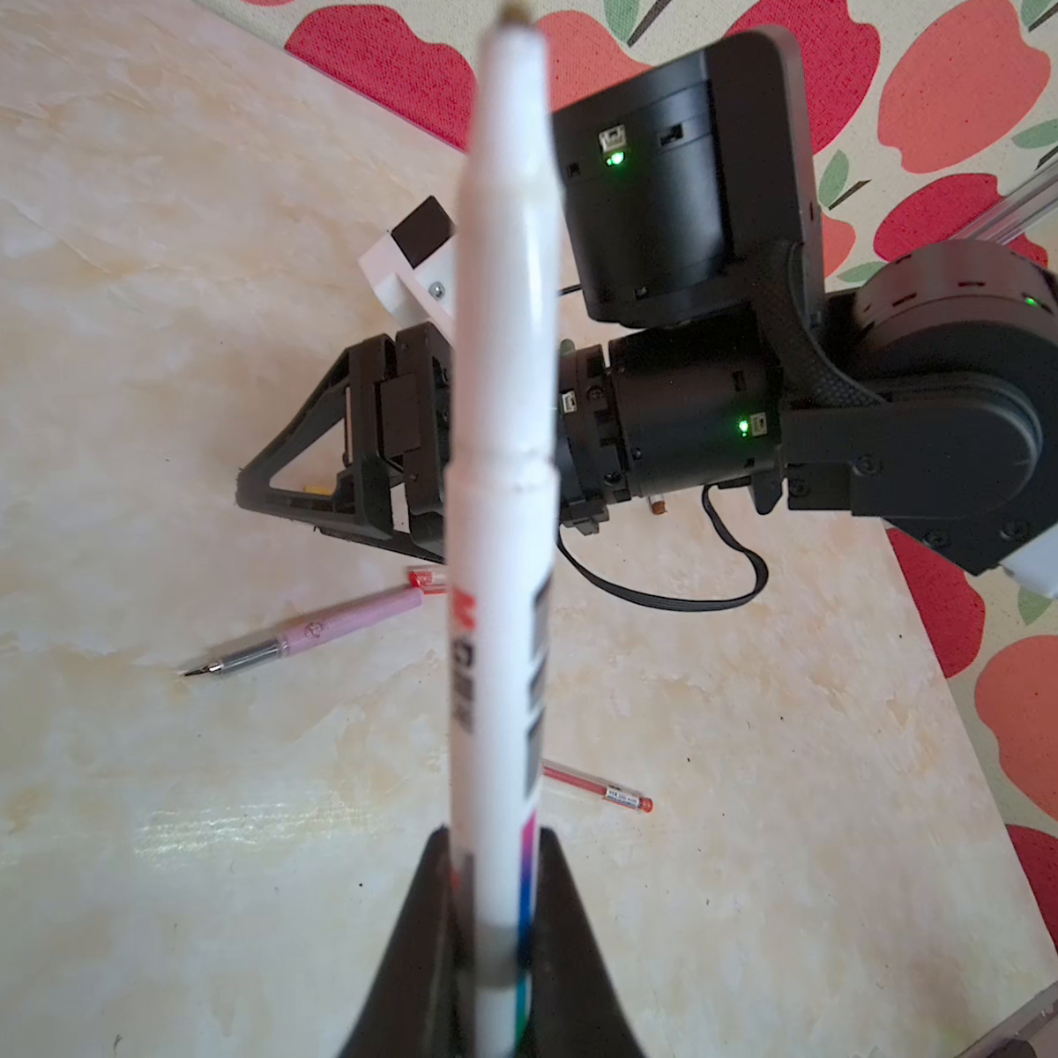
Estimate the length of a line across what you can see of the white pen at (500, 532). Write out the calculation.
True size ≈ 1.0 cm
Opposite edges: (446, 532), (556, 533)
Size in pixels = sqrt((556 - 446)^2 + (533 - 532)^2) = 110 px
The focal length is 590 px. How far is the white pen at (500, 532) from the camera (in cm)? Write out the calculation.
Distance = focal length * true size / size in pixels = 590 * 1.0 / 110 = 5.4 cm
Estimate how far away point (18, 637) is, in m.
0.231
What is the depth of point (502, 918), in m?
0.069
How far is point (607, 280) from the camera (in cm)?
17.8
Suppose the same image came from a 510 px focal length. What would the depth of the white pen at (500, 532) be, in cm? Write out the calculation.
Distance = focal length * true size / size in pixels = 510 * 1.0 / 110 = 4.6 cm
